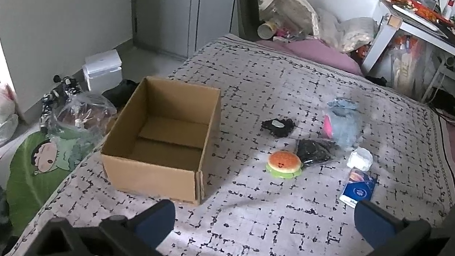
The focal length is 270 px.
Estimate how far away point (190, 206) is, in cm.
42.7
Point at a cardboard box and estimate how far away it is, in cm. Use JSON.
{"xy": [158, 145], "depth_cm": 49.2}
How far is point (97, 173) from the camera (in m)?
0.414
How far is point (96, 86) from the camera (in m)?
1.189
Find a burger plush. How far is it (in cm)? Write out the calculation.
Pixel: (284, 164)
Opposite edges: (267, 162), (301, 166)
Apparent span = √((301 − 267)² + (166 − 162)²) = 34 px
Physical span ≈ 6.1 cm
Depth = focal length × physical span / apparent span = 270 × 6.1 / 34 = 48.4 cm
